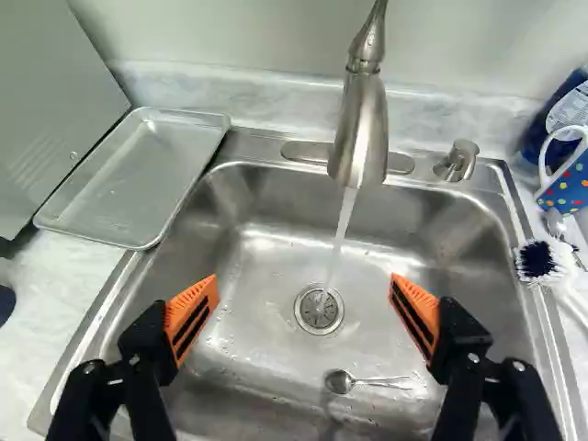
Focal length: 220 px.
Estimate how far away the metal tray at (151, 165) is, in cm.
41.9
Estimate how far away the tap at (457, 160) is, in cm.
38.1
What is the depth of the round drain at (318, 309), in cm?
47.9
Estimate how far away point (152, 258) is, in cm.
33.7
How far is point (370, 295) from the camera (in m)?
0.508
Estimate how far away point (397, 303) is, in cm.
16.8
